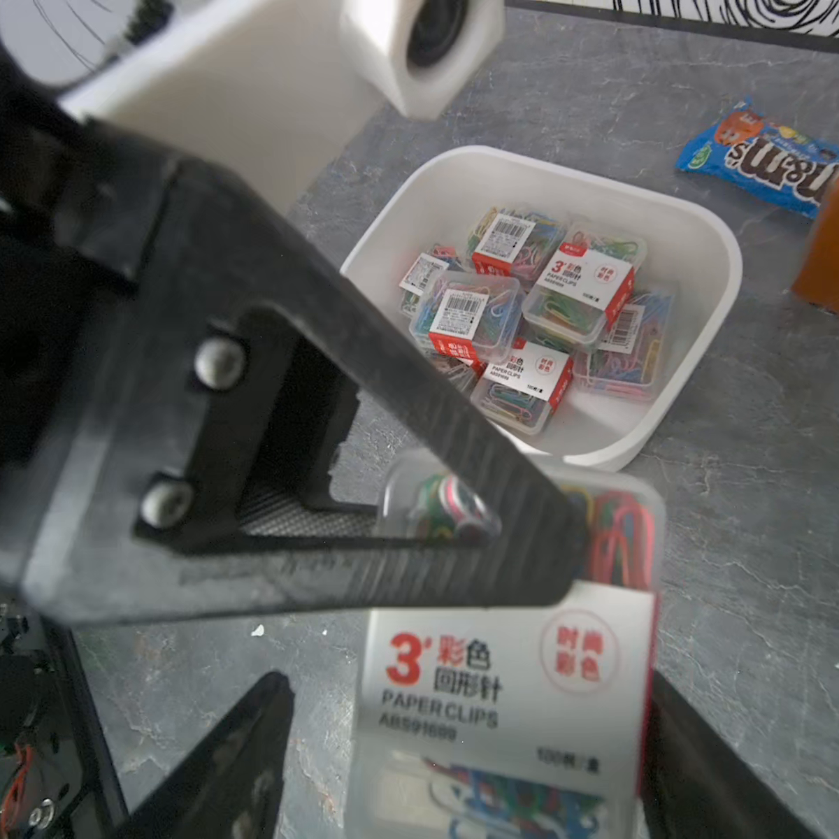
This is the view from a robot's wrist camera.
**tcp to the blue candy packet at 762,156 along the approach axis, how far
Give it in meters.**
0.285 m.

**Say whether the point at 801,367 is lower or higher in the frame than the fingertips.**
Higher.

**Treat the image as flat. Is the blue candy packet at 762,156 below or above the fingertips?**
Above.

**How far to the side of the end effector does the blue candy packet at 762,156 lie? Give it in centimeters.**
19.5 cm right.

